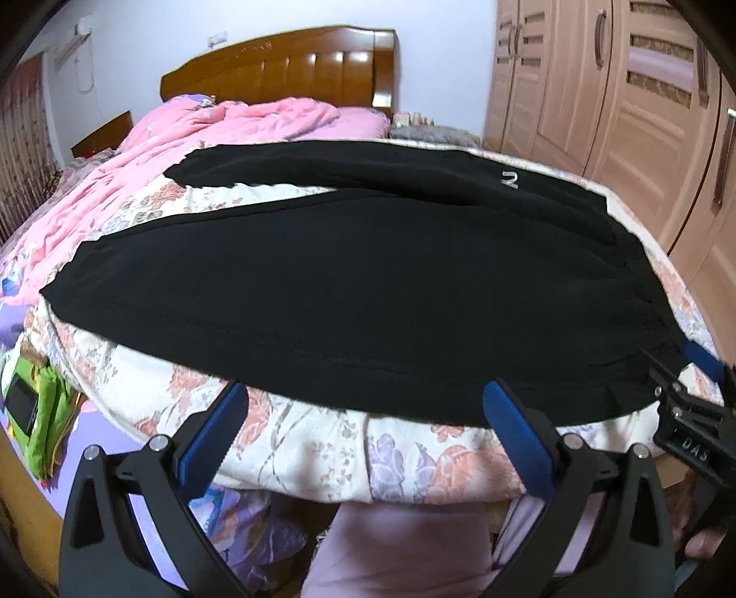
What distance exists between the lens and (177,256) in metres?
0.271

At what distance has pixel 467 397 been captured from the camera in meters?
0.168

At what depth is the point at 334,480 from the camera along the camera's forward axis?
14.5 cm

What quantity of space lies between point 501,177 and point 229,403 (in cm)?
45.4

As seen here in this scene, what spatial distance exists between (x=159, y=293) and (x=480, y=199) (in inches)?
14.68

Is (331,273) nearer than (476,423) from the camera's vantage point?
No

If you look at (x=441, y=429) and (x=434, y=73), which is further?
(x=434, y=73)

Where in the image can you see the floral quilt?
[321,451]

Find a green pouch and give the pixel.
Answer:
(48, 399)

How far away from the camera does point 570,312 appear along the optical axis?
0.677 feet

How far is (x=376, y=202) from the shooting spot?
0.310 m

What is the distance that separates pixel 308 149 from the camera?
41.7 cm

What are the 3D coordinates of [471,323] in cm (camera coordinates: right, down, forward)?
(7.8, 1.6, 20.3)

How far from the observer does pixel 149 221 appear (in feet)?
1.095

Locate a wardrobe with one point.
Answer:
(620, 92)

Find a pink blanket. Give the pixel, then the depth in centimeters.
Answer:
(221, 123), 101.6 centimeters

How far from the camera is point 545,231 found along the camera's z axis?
0.905 ft

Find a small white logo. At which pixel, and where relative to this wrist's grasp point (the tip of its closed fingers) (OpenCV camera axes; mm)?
(511, 180), offset (225, -225, 242)

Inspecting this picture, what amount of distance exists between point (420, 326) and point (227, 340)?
0.485 feet

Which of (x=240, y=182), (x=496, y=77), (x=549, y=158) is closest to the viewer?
(x=240, y=182)

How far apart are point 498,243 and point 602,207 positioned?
0.294m

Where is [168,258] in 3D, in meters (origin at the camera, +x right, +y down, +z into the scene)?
(-0.233, -0.051, 0.270)
